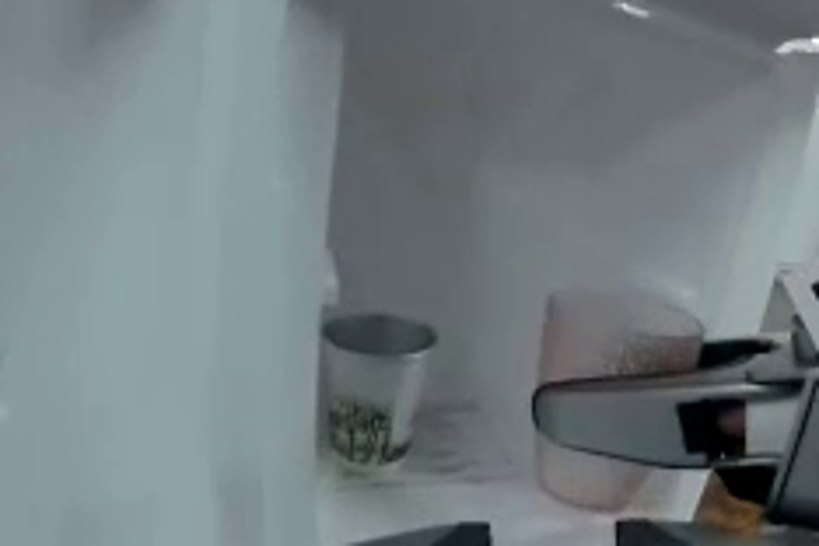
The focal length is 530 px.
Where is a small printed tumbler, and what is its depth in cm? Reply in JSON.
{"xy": [372, 393], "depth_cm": 30.4}
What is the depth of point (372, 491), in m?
0.32
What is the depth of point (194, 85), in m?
0.14
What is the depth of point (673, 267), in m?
0.35
